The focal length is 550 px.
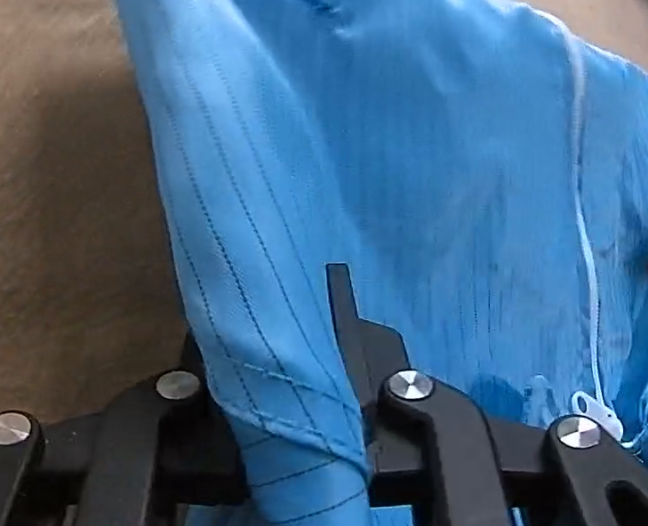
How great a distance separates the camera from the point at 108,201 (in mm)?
138

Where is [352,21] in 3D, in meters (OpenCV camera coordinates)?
(0.009, -0.070, 0.149)

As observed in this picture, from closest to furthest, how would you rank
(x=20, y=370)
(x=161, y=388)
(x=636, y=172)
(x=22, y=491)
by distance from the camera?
(x=22, y=491) < (x=161, y=388) < (x=20, y=370) < (x=636, y=172)

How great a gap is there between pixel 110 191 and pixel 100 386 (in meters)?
0.052

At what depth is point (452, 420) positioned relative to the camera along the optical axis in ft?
0.261

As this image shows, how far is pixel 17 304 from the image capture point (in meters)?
0.121

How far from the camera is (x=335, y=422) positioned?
7.7cm

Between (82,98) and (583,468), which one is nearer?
(583,468)

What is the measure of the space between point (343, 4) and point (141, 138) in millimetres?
70

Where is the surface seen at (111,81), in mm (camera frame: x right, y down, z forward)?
(-61, -50, 142)

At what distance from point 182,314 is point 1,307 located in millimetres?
48

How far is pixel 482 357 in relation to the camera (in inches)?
7.46

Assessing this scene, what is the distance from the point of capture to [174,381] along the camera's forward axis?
8.7 cm

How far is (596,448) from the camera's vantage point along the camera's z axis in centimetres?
7.2

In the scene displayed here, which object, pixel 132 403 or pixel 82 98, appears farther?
pixel 82 98

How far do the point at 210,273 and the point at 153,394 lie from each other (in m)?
0.022

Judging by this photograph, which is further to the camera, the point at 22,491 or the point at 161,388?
the point at 161,388

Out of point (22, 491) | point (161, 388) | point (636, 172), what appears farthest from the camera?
point (636, 172)

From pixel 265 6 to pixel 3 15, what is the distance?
77mm

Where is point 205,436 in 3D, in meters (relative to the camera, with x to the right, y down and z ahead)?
(-0.018, 0.028, 0.081)

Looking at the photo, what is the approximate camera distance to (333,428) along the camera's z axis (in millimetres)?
76

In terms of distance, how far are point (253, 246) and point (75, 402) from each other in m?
0.077

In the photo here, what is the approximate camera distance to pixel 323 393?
79mm
